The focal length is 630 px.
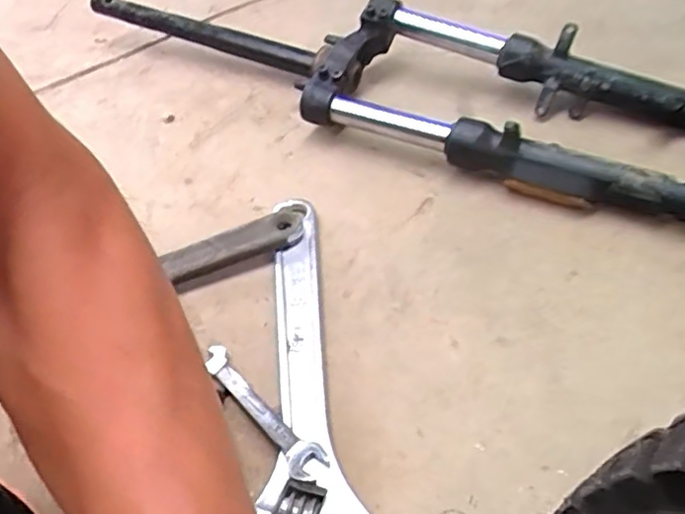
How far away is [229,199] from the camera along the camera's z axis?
1.937 ft

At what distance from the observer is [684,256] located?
497 millimetres

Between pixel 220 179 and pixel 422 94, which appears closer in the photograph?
pixel 220 179

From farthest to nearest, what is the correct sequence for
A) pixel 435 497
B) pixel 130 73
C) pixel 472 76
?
pixel 130 73, pixel 472 76, pixel 435 497

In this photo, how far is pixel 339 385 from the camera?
0.447m

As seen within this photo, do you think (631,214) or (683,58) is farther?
(683,58)

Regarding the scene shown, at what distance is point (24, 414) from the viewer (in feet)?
0.739

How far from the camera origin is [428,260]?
516 mm

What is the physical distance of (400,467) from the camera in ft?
1.317

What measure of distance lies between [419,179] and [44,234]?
0.418 meters

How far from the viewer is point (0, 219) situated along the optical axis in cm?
21.7

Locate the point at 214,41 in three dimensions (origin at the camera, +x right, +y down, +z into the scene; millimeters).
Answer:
(-148, -251, 725)

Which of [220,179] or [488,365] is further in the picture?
[220,179]

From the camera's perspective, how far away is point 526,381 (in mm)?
433

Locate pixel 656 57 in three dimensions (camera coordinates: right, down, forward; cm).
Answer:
(35.4, -22.4, 71.7)

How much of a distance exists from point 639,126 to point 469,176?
0.187 metres

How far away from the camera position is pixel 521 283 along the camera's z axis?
19.28 inches

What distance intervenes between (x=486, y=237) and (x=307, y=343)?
0.180m

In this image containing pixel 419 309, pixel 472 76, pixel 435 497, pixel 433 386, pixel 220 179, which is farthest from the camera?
pixel 472 76

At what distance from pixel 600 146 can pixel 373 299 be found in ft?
0.970

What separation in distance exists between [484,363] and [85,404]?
0.305m

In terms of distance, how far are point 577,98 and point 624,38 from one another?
189 mm

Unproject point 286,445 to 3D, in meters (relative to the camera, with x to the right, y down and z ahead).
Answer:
(-0.036, 0.120, 0.400)
